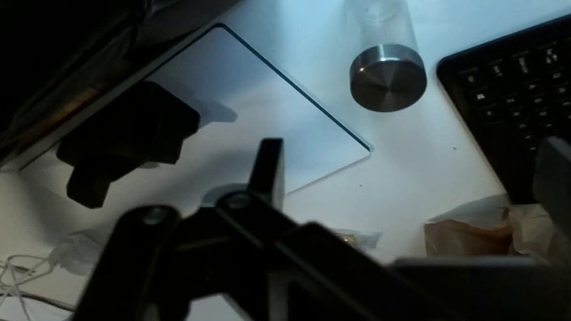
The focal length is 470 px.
Operator: Does the silver lid stretch wider than 3 inches? Answer yes or no.
Robot: no
Operator: Quick one: depth of the black keyboard? (in inches) Round it.
Robot: 14
Operator: Guess how far the silver lid is from the lens. (in inches) Round it.
Robot: 10
